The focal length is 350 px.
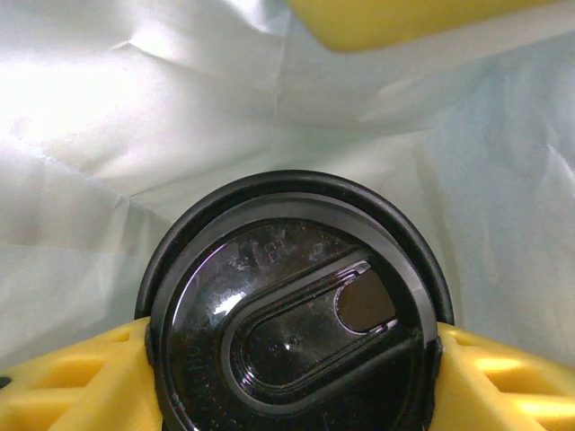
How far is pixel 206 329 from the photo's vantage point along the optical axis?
83 millimetres

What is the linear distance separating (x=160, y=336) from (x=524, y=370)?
8.0 centimetres

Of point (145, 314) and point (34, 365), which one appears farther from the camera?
point (145, 314)

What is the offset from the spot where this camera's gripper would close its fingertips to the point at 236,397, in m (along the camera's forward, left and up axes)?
(-0.012, 0.013, -0.008)

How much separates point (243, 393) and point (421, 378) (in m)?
0.042

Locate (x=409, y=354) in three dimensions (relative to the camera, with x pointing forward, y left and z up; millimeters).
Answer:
(81, -28, -33)

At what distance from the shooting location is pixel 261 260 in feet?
0.279

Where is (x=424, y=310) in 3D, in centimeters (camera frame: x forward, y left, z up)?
(8.1, -3.2, -2.2)

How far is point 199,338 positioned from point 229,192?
0.037 metres

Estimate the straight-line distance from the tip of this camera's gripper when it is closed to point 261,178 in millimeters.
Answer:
45

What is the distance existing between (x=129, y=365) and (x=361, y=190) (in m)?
0.068

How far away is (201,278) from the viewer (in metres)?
0.084

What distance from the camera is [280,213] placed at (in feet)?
0.275

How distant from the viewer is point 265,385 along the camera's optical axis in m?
0.083

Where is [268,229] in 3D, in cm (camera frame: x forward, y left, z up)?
(8.6, 0.5, -0.4)

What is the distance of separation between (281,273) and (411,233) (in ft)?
0.121

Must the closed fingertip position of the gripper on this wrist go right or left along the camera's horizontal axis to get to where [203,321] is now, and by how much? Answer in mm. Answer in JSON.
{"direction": "left", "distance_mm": 21}

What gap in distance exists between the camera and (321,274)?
8.4 centimetres

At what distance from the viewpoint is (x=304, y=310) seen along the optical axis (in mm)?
84

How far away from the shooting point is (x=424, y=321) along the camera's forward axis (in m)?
0.081

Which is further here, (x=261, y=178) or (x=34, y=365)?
(x=261, y=178)

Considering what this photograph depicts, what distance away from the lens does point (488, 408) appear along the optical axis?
61 millimetres
